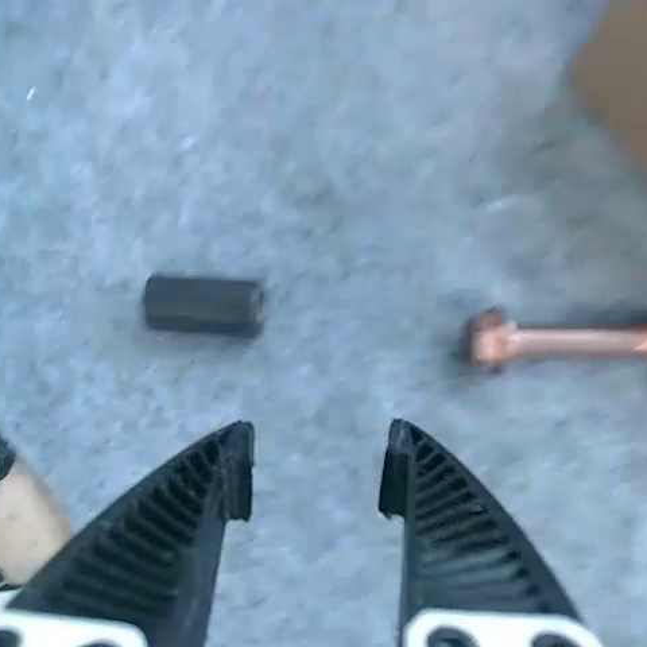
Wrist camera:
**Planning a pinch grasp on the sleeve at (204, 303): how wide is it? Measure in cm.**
around 1.7 cm

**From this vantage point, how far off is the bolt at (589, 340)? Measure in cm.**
around 17.2 cm

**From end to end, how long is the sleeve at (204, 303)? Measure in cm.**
around 3.5 cm

